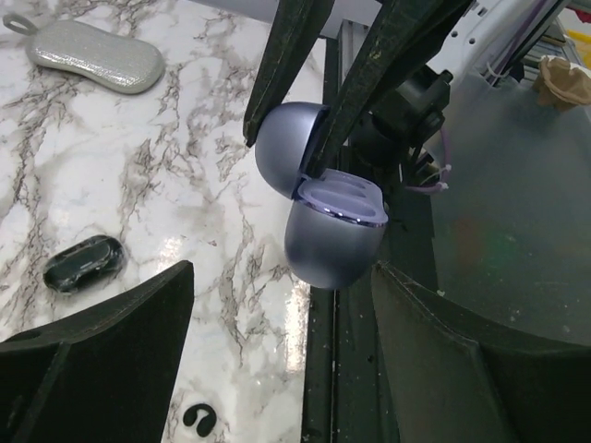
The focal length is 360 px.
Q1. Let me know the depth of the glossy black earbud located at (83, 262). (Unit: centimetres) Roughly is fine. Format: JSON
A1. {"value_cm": 31}

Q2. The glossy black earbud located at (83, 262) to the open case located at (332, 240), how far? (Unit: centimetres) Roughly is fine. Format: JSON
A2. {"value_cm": 30}

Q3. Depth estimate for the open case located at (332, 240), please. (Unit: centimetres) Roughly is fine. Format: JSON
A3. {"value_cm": 9}

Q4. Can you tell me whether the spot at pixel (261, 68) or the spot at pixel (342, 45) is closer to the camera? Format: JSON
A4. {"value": "spot at pixel (261, 68)"}

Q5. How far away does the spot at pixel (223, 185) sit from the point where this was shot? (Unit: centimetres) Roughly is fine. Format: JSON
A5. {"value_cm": 42}

